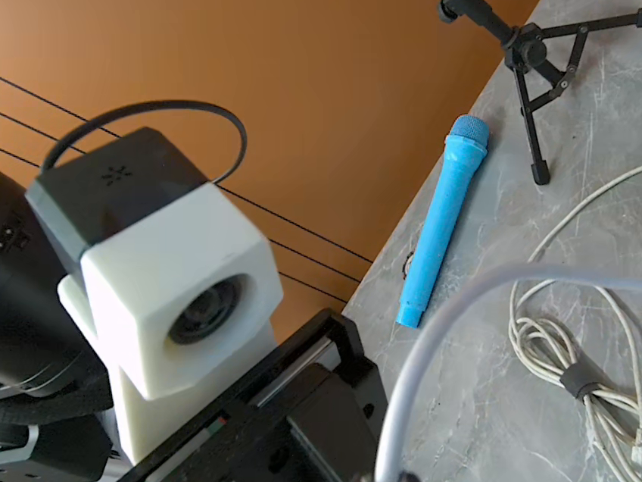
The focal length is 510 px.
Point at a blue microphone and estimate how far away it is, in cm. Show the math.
Position in the image: (464, 154)
Edge pixels: (413, 327), (474, 117)
Apparent span = sqrt((474 - 413)^2 + (327 - 117)^2) = 219 px
Actual span: about 23.0 cm
Depth = focal length * actual span / apparent span = 510 * 23.0 / 219 = 53.6 cm
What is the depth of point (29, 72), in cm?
55.7
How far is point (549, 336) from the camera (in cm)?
40.4
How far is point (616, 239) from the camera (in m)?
0.404
